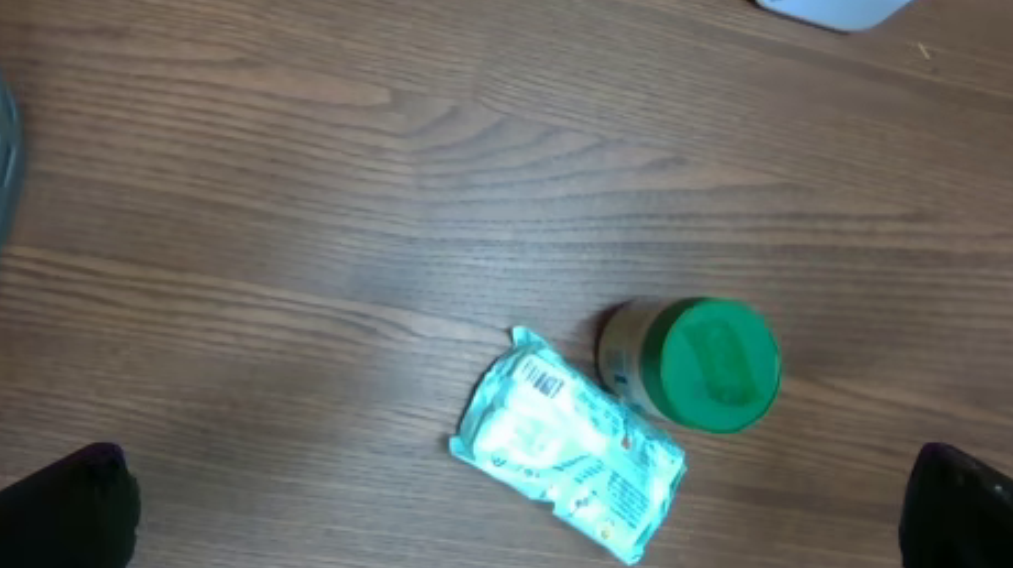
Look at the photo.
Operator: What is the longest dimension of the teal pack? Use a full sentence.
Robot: The physical length of the teal pack comes to roughly 0.120 m.
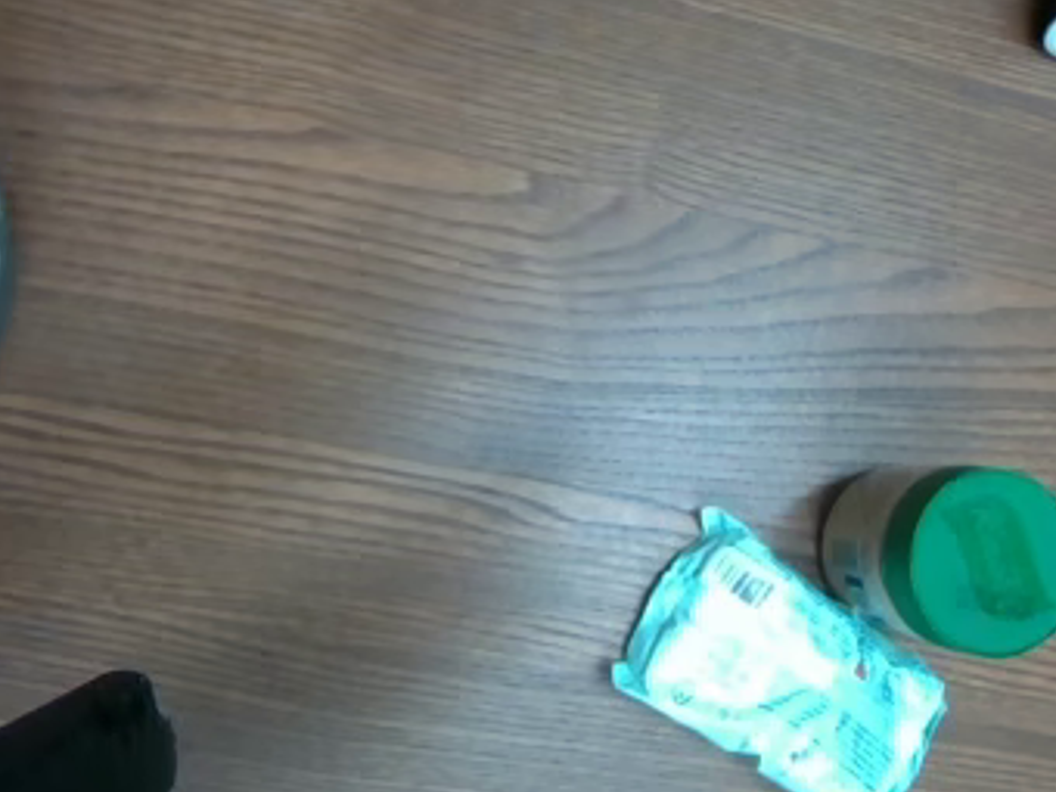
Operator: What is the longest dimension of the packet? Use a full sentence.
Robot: The physical length of the packet comes to roughly 0.122 m.
